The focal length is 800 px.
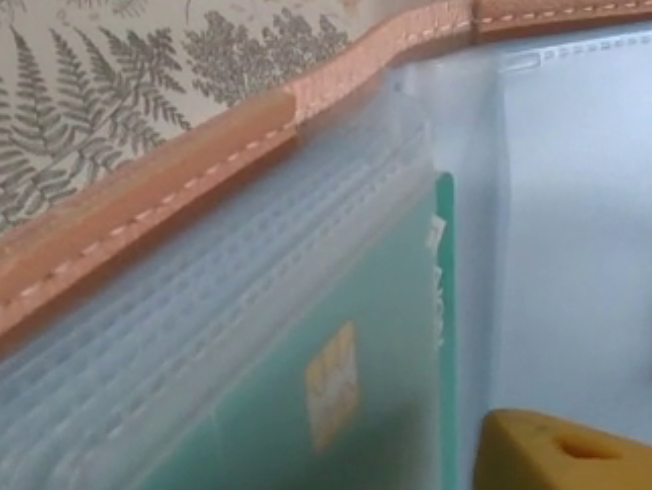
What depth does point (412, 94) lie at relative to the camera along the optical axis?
0.302 ft

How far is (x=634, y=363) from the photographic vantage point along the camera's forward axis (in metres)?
0.125

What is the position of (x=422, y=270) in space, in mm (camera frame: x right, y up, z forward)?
(10, -3, 91)

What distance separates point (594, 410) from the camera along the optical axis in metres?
0.125

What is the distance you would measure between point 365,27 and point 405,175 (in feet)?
1.381

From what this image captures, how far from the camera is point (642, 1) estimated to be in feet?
0.341

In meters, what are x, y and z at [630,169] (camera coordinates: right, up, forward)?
(0.040, 0.010, 0.111)

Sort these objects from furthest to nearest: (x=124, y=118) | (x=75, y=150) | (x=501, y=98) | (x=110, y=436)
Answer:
(x=124, y=118), (x=75, y=150), (x=501, y=98), (x=110, y=436)

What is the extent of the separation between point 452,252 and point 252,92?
0.299 metres

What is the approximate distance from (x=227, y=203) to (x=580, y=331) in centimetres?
6.4

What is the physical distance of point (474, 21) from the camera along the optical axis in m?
0.098

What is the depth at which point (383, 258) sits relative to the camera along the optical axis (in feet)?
0.270

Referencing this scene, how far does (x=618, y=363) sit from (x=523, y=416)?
3.7 centimetres

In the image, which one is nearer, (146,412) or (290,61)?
(146,412)

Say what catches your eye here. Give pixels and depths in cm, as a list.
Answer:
- teal credit card [260,480]: 6.9 cm

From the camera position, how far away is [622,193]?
11.2cm

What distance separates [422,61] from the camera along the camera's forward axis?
93mm

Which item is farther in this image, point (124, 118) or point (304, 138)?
point (124, 118)
